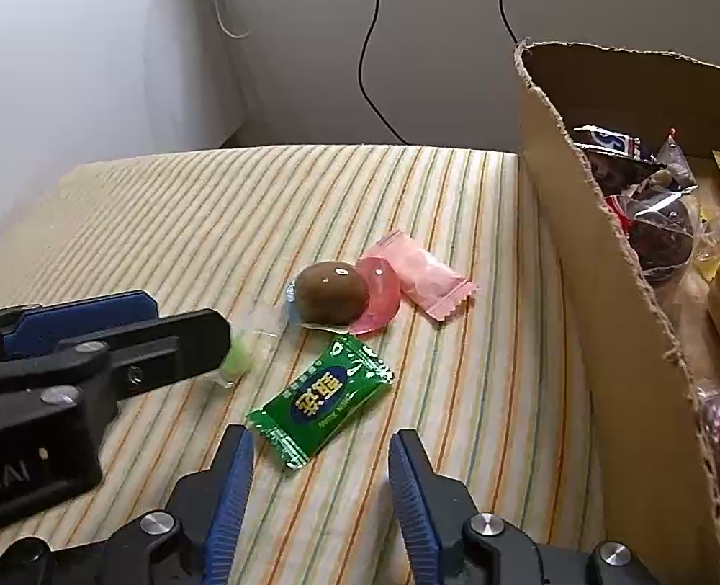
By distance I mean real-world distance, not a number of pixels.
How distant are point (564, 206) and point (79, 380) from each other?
15.7 centimetres

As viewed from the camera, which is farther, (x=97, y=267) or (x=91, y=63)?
(x=91, y=63)

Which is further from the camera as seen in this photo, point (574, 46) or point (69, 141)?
point (69, 141)

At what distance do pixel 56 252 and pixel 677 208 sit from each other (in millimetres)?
324

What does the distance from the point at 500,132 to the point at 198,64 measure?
396 mm

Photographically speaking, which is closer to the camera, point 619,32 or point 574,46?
point 574,46

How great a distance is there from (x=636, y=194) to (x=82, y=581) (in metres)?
0.189

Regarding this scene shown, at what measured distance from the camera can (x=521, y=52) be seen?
184 mm

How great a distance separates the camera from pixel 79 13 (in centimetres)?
31.2

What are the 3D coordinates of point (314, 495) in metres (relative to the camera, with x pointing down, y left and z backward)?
(0.061, 0.013, -0.123)

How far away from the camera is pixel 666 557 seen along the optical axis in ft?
0.202

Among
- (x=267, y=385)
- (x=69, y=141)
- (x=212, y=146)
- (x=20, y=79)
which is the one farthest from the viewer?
(x=212, y=146)

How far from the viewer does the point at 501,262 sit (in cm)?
17.8

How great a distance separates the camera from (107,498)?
12.6 cm

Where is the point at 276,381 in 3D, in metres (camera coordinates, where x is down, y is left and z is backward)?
(0.031, 0.029, -0.153)

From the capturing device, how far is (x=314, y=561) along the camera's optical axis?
10.9 centimetres

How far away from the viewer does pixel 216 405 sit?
0.150 meters

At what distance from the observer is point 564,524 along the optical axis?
10.6 cm

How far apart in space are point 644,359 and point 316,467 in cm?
9.8

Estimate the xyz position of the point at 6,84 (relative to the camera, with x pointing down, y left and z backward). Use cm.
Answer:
(-19.2, 29.8, -26.3)

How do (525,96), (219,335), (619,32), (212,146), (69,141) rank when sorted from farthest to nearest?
(212,146) → (619,32) → (69,141) → (525,96) → (219,335)

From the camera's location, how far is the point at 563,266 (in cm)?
16.7

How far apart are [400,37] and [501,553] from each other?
0.526 metres
